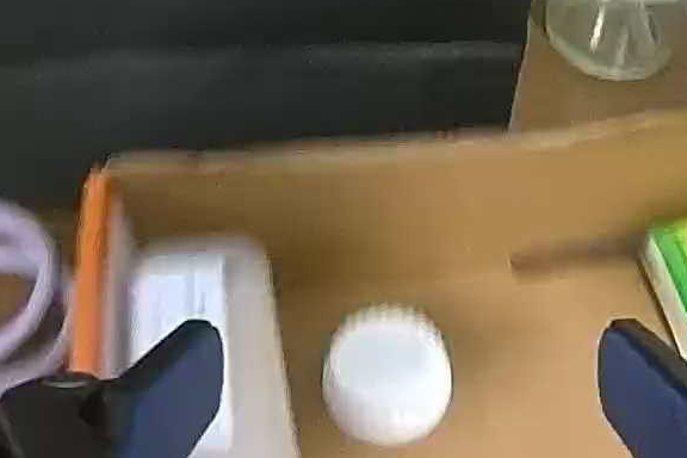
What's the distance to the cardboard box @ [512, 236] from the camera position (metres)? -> 0.302 metres
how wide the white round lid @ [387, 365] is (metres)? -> 0.039 metres
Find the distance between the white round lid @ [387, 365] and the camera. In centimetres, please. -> 26.9 centimetres
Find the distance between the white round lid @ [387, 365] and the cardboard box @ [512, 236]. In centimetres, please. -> 6.4 centimetres
